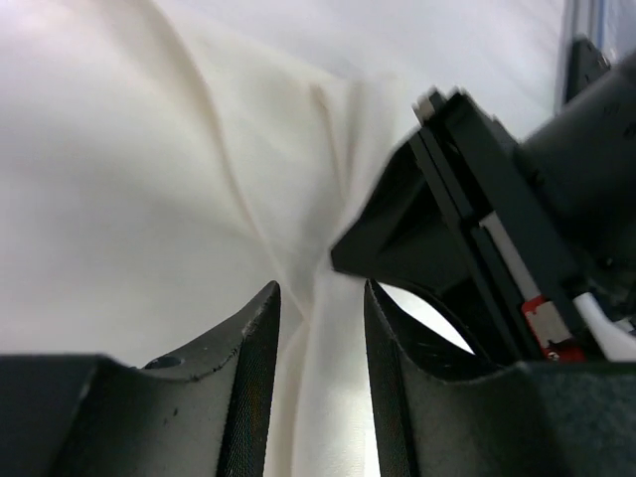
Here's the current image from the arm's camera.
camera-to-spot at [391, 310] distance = 112 mm
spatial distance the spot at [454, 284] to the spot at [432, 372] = 71 mm
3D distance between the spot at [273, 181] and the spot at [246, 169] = 15 mm
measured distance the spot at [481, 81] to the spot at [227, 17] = 205 mm
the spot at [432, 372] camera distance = 66 mm
